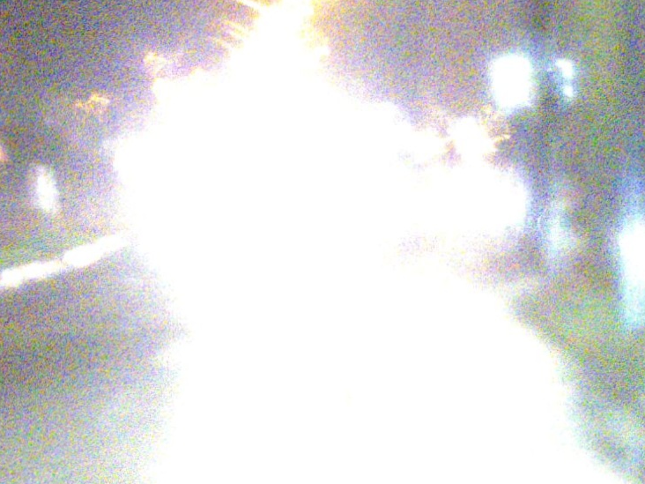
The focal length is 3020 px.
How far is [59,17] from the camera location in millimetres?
44545

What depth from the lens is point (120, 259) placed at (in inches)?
1760

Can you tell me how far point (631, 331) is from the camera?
27959 mm

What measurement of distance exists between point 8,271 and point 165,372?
21.5 metres

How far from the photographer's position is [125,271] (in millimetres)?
44890

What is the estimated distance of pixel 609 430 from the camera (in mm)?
50821

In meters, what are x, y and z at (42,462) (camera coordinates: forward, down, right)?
(16.29, 1.18, -1.50)

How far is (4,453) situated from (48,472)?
123cm

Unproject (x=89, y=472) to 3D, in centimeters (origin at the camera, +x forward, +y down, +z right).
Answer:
(1580, 119, -121)

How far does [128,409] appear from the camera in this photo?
758 inches

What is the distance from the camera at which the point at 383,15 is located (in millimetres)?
50967

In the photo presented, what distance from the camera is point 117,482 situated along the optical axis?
15.0 metres

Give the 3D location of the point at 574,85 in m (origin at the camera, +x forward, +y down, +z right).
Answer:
(50.87, -2.64, 4.24)

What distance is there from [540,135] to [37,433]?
3311 centimetres

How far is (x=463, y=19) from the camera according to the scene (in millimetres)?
50912

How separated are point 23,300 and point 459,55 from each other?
1006 centimetres
